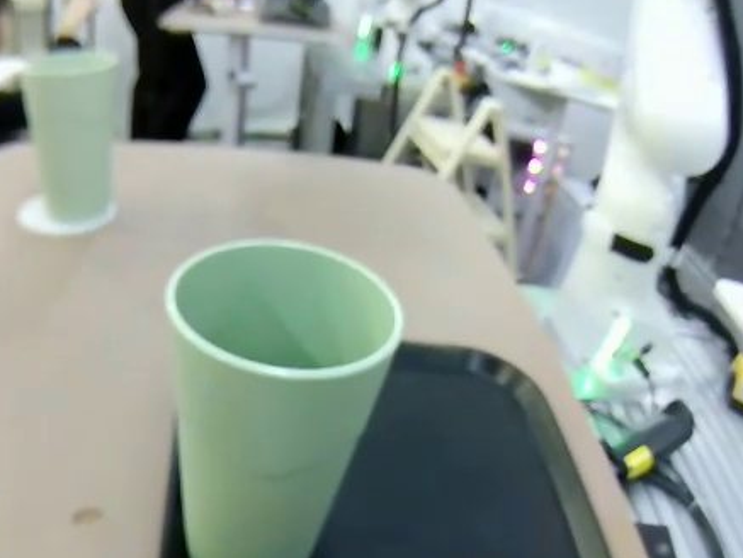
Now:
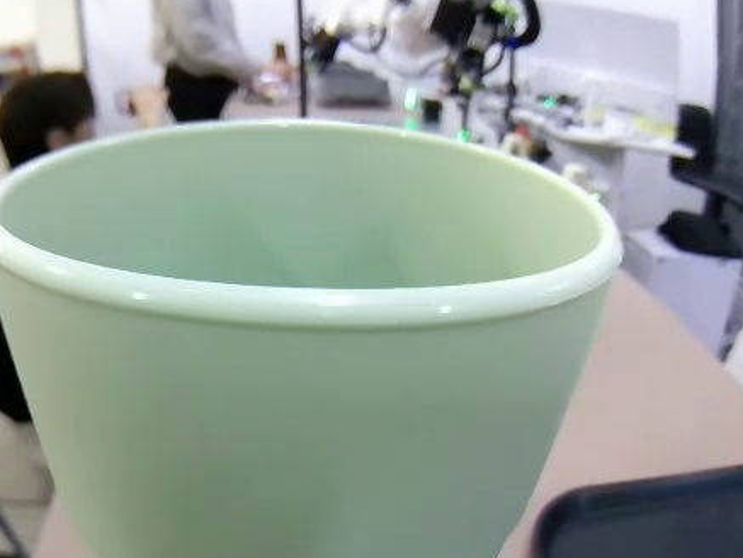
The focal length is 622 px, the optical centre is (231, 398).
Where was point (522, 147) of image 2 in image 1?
[454, 81]
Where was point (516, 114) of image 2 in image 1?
[464, 52]
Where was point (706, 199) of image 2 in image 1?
hidden
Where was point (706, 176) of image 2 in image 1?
hidden
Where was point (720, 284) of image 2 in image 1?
hidden
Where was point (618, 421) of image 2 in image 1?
hidden
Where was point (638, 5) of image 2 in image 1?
out of view
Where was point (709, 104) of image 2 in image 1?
hidden
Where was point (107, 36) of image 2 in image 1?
out of view
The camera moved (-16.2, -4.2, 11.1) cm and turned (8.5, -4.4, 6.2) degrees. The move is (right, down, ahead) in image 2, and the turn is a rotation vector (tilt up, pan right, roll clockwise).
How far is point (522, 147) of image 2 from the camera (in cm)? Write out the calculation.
Match in image 1: (454, 81)
Lens distortion: too large to triangulate
Estimated depth ≈ 166.7 cm
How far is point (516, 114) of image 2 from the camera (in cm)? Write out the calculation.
Match in image 1: (464, 52)
Lens distortion: too large to triangulate
Estimated depth ≈ 203.0 cm
